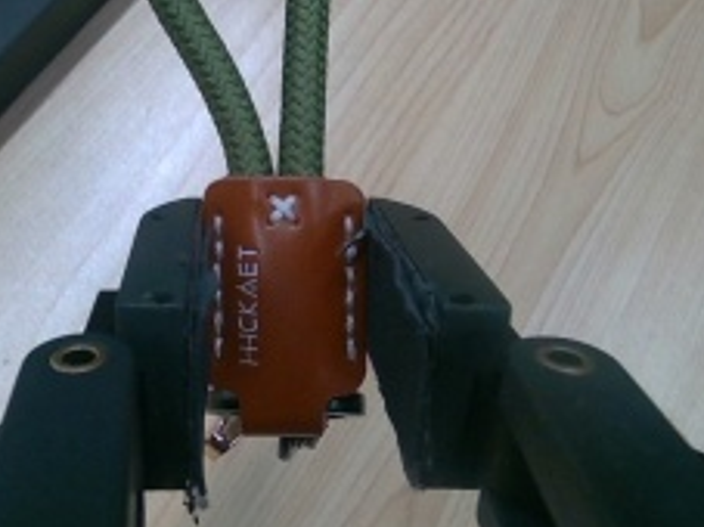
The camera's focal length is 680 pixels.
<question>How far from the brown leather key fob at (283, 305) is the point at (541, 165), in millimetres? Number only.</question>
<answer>204</answer>
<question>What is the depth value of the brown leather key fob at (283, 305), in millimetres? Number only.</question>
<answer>92</answer>
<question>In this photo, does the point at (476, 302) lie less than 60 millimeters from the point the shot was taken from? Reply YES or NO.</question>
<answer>NO.</answer>
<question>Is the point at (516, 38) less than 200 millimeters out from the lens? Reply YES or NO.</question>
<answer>NO.</answer>
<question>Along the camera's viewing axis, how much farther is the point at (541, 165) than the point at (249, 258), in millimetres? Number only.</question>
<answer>183</answer>
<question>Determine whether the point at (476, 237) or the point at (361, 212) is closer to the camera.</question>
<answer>point at (361, 212)</answer>
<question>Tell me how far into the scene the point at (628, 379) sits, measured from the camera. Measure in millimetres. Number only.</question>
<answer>78</answer>
